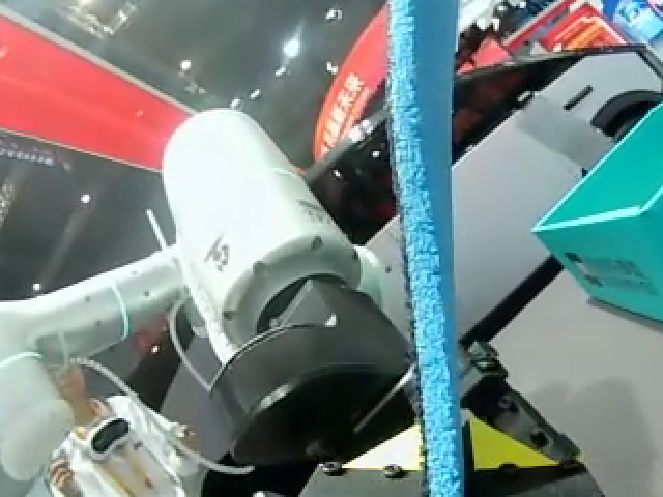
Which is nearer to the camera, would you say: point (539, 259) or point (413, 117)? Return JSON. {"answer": "point (413, 117)"}
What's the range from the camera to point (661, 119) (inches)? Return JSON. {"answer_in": 20.3}
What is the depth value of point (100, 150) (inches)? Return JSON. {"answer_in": 211.1}
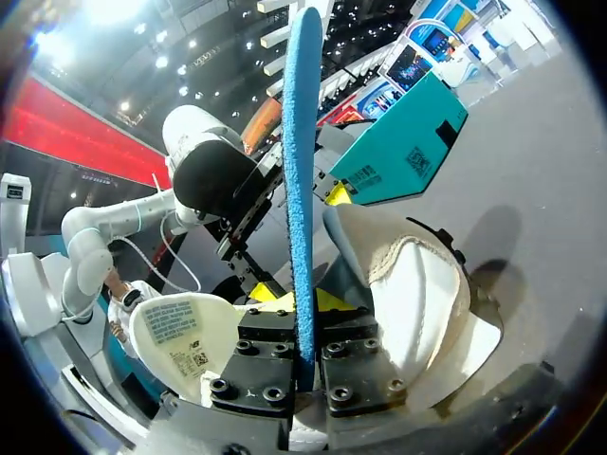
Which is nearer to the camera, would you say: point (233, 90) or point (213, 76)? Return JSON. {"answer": "point (213, 76)"}
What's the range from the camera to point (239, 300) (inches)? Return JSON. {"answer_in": 96.9}
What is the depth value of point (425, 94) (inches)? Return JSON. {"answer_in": 12.0}
